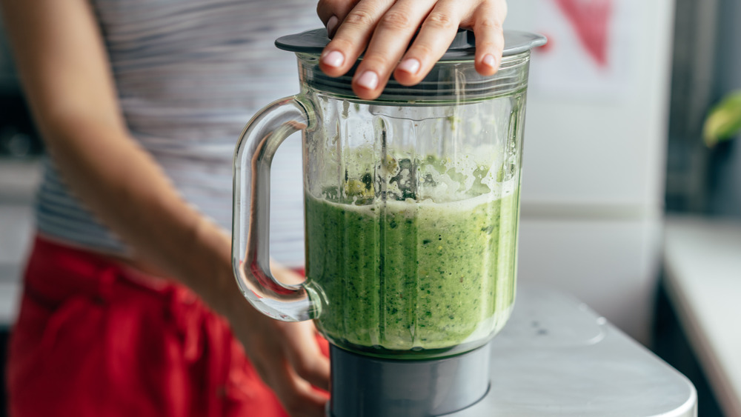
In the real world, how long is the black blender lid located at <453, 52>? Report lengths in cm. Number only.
16.0
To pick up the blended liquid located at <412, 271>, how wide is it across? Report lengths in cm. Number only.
12.8
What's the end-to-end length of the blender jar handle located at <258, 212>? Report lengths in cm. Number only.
13.3
